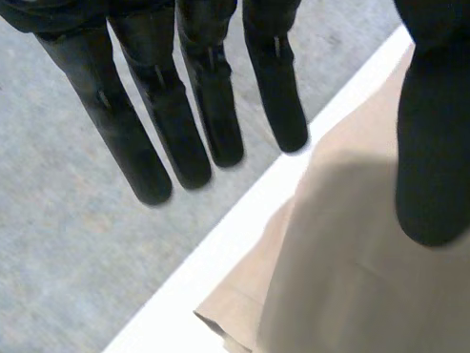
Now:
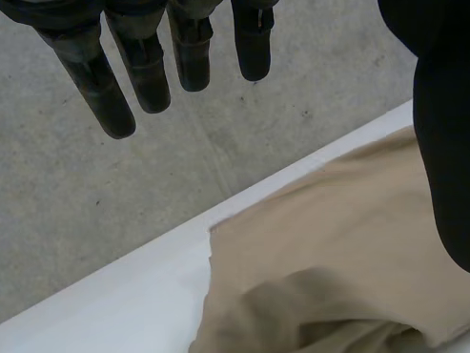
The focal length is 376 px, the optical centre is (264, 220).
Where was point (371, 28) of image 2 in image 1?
out of view
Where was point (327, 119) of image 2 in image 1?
[357, 37]
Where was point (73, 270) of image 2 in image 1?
[162, 268]
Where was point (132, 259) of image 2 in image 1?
[213, 240]
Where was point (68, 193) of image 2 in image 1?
[132, 197]
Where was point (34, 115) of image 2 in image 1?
[78, 134]
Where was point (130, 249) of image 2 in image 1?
[206, 233]
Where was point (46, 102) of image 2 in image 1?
[83, 117]
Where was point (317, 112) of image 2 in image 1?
[344, 33]
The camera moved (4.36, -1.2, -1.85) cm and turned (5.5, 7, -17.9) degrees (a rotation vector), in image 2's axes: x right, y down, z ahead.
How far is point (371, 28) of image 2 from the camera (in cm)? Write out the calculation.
Match in image 1: out of view, so can't triangulate
Estimated depth ≈ 77.0 cm
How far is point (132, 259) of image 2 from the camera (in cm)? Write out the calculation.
Match in image 1: (213, 240)
Lens distortion: small
Without the rotation = (213, 240) rotated by (-5.5, -7, 17.9) degrees = (156, 252)
Disparity in x = 156 - 132 = 24 px
Pixels from centre = 156 - 264 = -108 px
Depth = (focal length × move right - pixels from centre × move ahead) / disparity = (376 × 4.36 - (-108) × (-1.85)) / 24 = (1639.36 - 199.8) / 24 = 1439.56 / 24 = 60.0 cm
